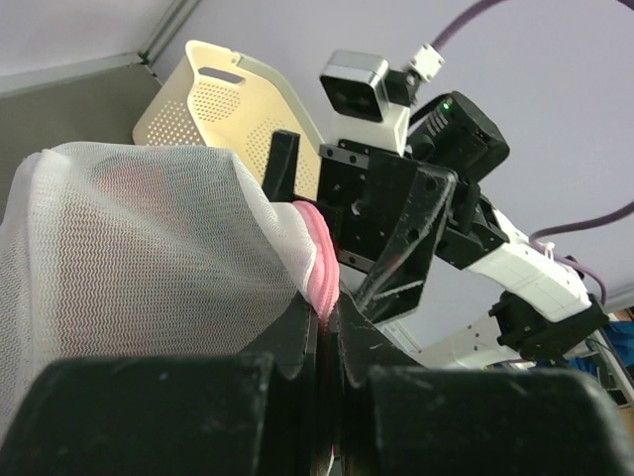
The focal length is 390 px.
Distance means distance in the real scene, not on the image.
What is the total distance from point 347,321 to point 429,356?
0.606 metres

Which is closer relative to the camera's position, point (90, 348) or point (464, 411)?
point (464, 411)

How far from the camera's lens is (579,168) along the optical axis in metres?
0.696

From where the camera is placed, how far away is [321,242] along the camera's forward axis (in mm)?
131

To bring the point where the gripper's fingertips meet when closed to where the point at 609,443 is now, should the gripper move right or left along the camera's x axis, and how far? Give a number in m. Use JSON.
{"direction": "right", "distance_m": 0.021}

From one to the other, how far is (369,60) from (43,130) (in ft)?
1.690

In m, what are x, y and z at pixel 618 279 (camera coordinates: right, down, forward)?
(0.606, 0.083, 0.781)

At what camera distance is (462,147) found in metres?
0.311

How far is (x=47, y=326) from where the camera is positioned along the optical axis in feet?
0.428

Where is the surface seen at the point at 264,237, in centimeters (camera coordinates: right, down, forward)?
(-2.2, 0.0, 14.5)

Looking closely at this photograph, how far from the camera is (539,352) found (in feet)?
1.662

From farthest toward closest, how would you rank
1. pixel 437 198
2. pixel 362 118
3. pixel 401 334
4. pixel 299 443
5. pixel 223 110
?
1. pixel 401 334
2. pixel 223 110
3. pixel 362 118
4. pixel 437 198
5. pixel 299 443

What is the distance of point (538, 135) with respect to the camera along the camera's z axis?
2.263ft

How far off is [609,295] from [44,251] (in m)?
0.970

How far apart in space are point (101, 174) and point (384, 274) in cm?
15.7

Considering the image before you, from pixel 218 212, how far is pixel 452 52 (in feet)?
2.180

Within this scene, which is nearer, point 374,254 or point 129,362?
point 129,362

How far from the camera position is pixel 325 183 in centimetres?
30.2

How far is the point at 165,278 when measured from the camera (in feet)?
0.466

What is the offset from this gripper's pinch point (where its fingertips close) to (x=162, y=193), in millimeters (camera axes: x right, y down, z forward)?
(-65, -37, 5)

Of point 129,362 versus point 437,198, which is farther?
point 437,198

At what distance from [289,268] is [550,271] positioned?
0.407 metres

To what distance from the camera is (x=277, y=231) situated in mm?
138

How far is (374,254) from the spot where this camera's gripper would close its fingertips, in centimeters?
15.2

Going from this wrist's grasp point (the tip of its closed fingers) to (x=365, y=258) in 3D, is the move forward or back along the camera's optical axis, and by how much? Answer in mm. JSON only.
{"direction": "forward", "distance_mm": 149}

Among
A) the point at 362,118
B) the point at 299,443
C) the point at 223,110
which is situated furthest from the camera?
the point at 223,110

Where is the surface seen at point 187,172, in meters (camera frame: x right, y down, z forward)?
(-0.054, -0.027, 0.154)
